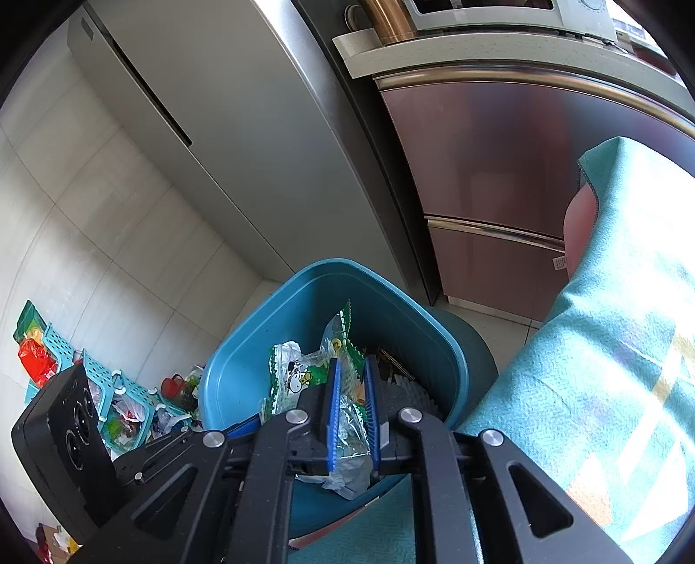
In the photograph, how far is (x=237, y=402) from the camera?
0.784 feet

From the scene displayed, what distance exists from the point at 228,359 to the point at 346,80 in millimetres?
444

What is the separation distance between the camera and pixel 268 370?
0.898 feet

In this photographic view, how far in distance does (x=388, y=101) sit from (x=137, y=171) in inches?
40.56

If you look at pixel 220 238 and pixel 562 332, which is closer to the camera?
pixel 562 332

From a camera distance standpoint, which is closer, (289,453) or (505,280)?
(289,453)

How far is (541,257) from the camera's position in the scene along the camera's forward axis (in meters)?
0.436

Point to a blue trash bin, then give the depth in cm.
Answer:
(234, 382), 24.4 cm

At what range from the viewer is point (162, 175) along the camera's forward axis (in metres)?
0.830

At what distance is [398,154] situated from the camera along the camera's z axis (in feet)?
1.546

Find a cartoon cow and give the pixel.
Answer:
[300, 377]

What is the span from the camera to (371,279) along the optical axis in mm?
205

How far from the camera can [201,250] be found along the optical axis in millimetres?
1094

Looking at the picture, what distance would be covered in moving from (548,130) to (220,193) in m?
0.855

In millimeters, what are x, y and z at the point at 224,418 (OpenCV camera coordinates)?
(-113, 107, 206)

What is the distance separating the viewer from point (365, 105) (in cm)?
37.4

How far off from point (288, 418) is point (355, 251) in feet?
1.979

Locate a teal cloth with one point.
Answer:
[608,347]

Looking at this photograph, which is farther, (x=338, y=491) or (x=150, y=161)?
(x=150, y=161)

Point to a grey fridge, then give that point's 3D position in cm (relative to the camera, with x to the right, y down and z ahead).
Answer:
(243, 129), at (-21.3, -34.6, 42.9)

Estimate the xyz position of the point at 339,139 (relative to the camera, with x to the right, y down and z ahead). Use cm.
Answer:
(-1.6, -25.8, 37.1)
